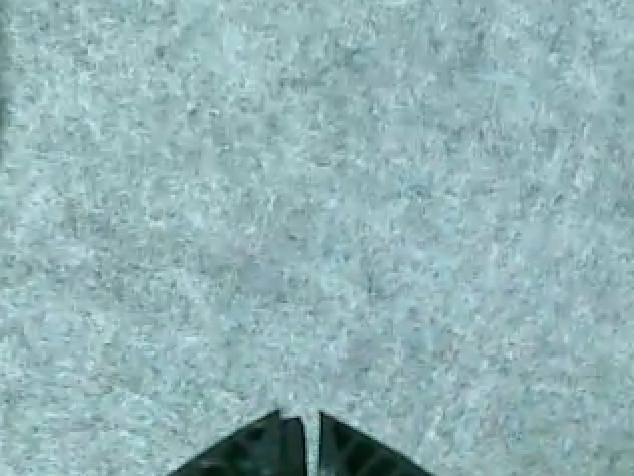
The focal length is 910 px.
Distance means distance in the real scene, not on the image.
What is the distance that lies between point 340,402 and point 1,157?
11.0 centimetres

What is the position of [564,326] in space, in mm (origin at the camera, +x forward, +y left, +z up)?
(250, -69, -24)

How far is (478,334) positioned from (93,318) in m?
0.105

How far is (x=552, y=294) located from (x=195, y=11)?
0.389 ft

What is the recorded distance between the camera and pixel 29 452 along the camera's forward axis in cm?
25.7

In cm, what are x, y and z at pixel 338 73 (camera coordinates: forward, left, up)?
(23.2, -0.5, 4.1)

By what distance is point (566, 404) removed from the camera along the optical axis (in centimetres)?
25.5

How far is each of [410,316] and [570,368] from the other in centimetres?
4.9

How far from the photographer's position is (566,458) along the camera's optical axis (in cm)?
25.9

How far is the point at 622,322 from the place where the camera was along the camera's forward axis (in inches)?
9.84

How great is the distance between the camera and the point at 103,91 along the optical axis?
9.21 inches

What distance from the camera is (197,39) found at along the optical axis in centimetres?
23.1

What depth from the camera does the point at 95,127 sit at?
0.775 feet

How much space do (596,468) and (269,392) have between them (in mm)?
99

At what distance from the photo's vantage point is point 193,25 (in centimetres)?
23.0

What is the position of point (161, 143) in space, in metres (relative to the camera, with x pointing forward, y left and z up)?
(0.237, 0.039, 0.024)

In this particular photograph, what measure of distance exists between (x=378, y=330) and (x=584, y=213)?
0.064 meters

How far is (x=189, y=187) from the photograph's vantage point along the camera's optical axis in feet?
0.786
